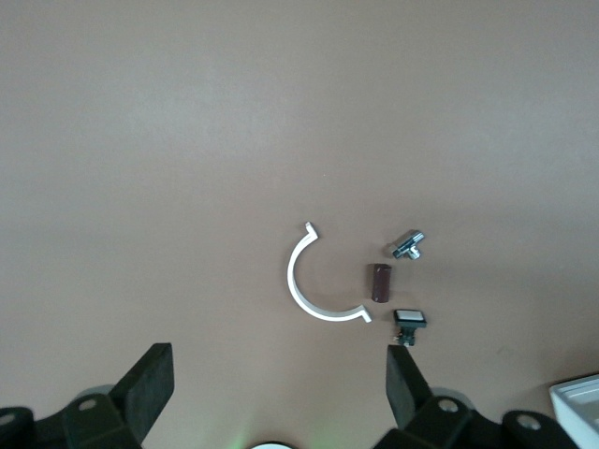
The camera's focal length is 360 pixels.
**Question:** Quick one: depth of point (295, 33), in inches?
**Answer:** 22.1 in

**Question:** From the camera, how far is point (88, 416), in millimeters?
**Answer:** 99 mm

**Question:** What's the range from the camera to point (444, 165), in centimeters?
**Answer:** 58.6 cm

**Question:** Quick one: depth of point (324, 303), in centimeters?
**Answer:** 64.6 cm

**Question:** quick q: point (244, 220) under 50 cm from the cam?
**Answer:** nope

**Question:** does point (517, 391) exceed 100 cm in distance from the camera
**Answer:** nope

